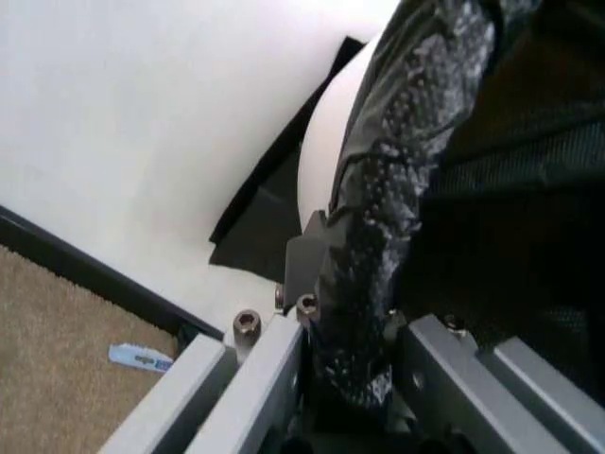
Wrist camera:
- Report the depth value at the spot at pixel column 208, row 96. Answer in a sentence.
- The spot at pixel column 208, row 96 sits 34.2 centimetres from the camera.
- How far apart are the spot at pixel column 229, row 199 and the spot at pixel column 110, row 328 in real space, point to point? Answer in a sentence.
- The Euclidean distance from the spot at pixel column 229, row 199 to the spot at pixel column 110, row 328 measures 25.8 centimetres.
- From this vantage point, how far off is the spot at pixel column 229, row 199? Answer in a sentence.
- In camera coordinates, the spot at pixel column 229, row 199 has a depth of 41.7 centimetres.
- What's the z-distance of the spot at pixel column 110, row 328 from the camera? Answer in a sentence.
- In this image, the depth of the spot at pixel column 110, row 328 is roughly 47.8 centimetres.
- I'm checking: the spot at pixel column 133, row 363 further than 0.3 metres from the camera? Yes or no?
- Yes.
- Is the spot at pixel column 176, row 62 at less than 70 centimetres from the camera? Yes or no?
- Yes.
